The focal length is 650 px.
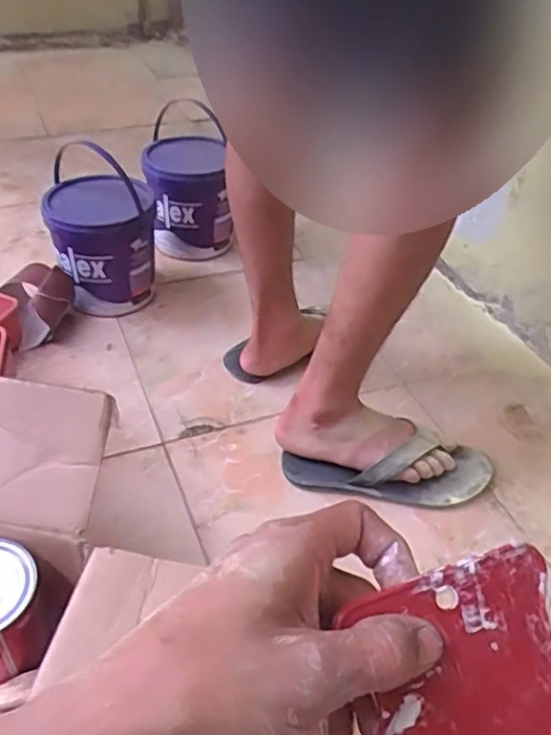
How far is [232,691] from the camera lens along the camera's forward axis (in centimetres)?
21.1

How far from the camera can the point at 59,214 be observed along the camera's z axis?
104.7cm

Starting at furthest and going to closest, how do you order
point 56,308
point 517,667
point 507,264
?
point 507,264 → point 56,308 → point 517,667

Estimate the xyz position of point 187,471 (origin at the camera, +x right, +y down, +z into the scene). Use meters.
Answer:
(-0.124, 0.146, 0.910)

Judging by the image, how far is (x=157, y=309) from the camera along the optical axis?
1.204 meters

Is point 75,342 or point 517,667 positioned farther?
point 75,342

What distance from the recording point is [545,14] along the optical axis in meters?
0.762

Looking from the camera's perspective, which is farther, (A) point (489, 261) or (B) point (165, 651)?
(A) point (489, 261)

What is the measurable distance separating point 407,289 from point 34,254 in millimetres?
888

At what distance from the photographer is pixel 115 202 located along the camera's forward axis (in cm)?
108.0

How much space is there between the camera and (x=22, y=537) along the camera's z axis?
0.646 m

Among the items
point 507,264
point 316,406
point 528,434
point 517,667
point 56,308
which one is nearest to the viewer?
point 517,667

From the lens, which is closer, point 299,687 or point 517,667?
point 299,687

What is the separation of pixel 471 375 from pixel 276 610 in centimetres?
93.0

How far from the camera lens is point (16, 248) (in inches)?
54.91

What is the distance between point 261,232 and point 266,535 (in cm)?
70.8

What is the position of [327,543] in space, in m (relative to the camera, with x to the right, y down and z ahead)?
(0.020, 0.070, 0.257)

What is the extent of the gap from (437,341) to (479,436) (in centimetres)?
24.6

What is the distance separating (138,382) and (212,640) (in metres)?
0.850

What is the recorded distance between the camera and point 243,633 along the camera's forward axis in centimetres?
22.2

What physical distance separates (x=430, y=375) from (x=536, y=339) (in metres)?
0.212

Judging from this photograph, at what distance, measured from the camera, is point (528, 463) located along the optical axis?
946 mm

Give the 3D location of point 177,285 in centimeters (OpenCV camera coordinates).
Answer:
(-19.2, -15.9, 126.7)
